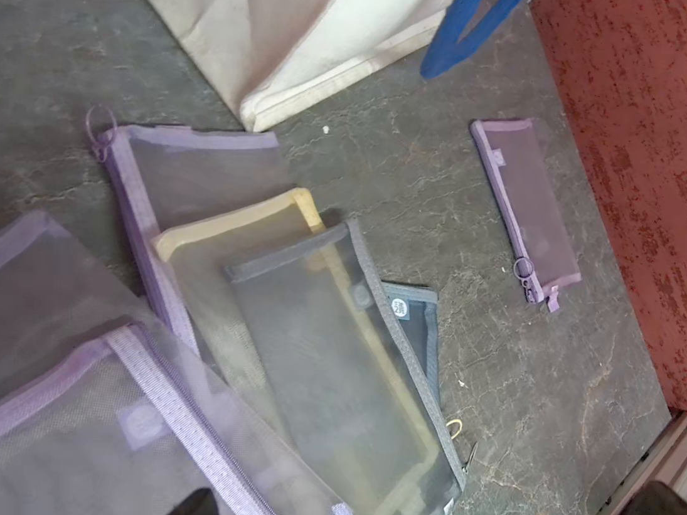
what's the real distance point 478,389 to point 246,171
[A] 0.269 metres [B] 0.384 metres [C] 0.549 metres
A
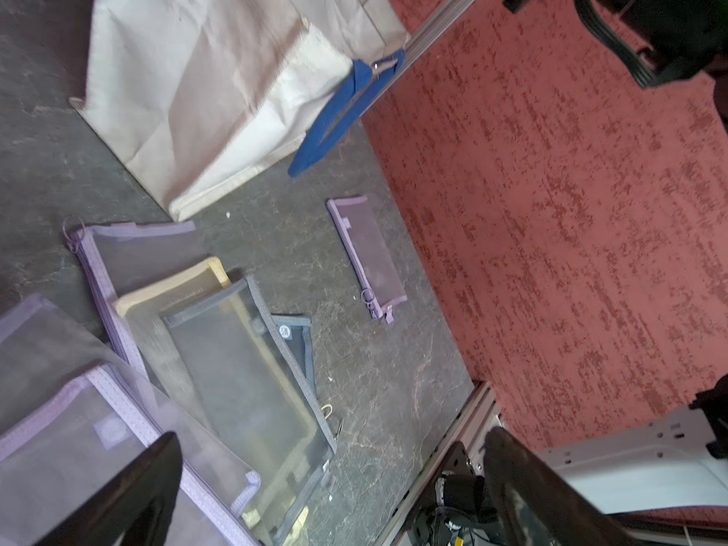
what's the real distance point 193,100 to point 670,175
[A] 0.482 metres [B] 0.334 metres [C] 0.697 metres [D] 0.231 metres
C
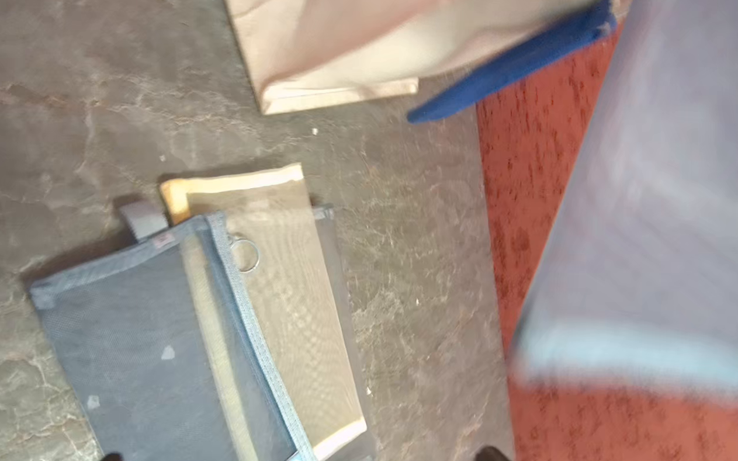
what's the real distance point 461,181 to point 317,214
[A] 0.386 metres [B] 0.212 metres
A
